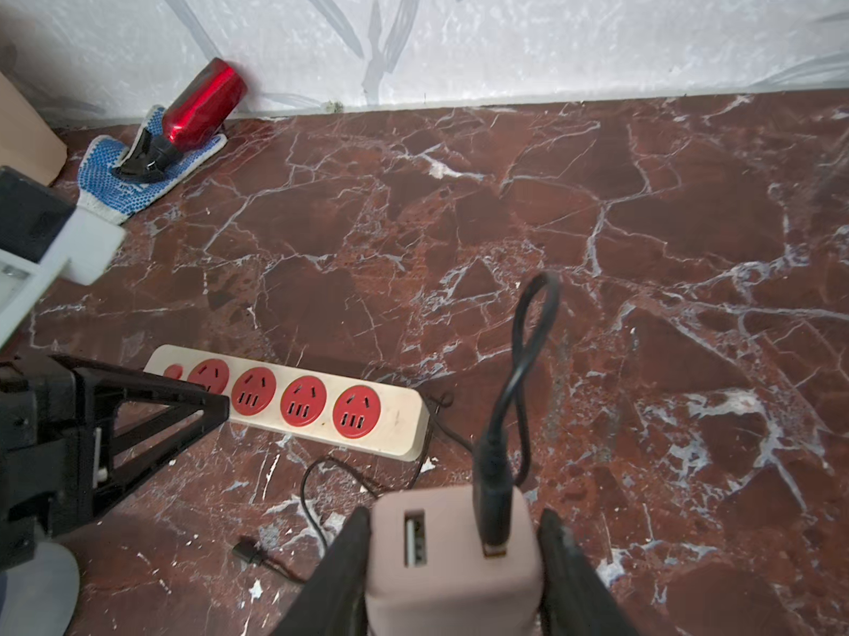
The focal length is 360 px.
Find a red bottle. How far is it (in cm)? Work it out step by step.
Pixel: (193, 118)
Endpoints: (132, 181), (236, 72)
Apparent size = sqrt((236 - 132)^2 + (181 - 72)^2) = 151 px
Real size: about 18.2 cm
Depth = focal length * real size / apparent size = 360 * 18.2 / 151 = 43.4 cm
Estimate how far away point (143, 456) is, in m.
0.20
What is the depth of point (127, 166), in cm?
45.1
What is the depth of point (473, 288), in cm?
33.8
